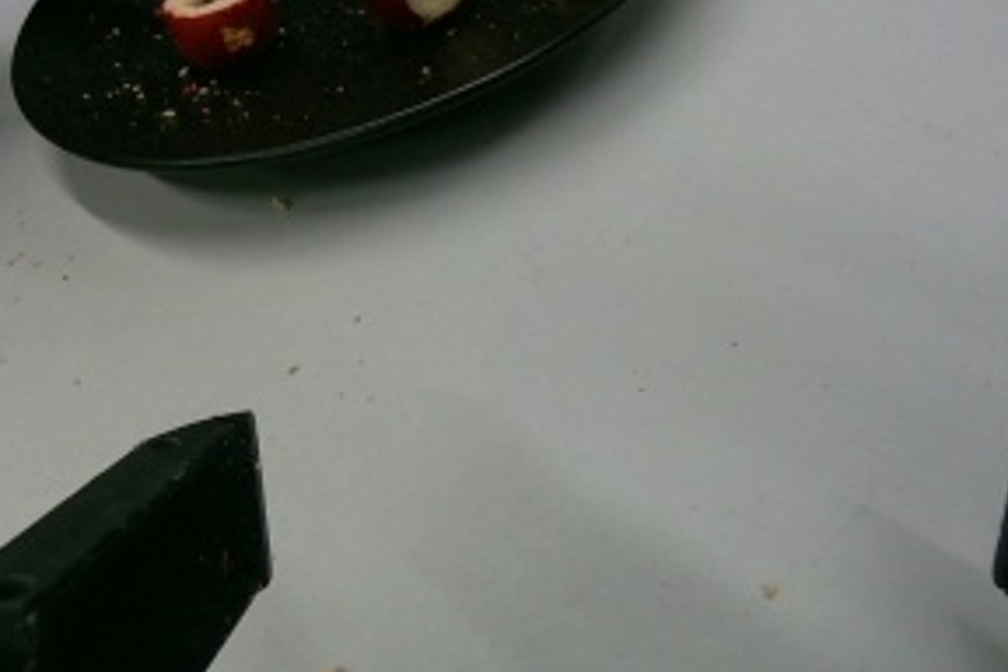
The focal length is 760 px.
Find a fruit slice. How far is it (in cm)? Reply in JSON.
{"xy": [218, 5], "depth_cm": 20.1}
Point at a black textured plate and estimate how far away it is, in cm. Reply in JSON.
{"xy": [351, 78], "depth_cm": 19.5}
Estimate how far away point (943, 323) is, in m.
0.135
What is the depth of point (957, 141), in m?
0.159
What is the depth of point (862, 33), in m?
0.185
